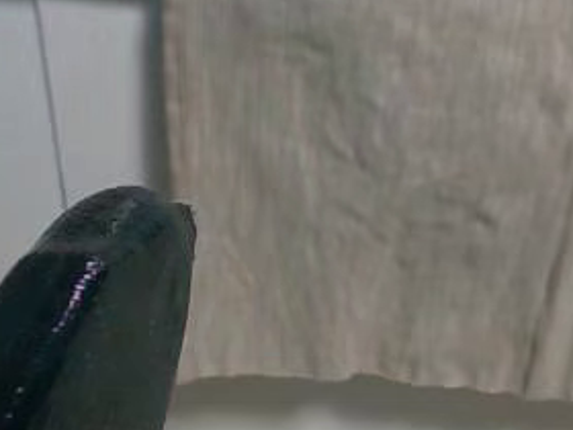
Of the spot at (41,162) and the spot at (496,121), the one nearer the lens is the spot at (496,121).
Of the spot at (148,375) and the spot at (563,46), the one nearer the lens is the spot at (148,375).
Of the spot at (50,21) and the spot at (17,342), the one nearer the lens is the spot at (17,342).
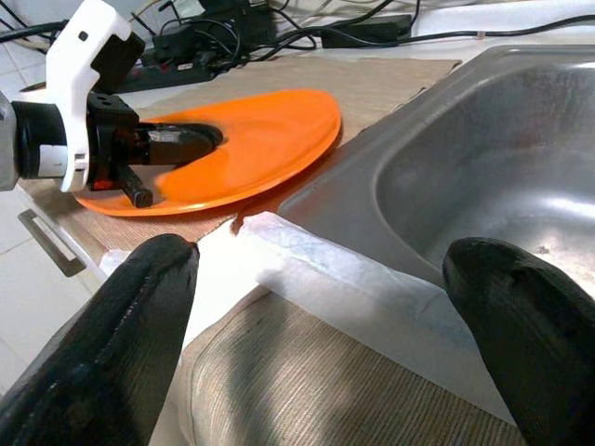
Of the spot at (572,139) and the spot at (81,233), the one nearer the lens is the spot at (81,233).
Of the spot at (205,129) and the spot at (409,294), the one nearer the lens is the spot at (409,294).
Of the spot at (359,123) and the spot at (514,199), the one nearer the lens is the spot at (359,123).
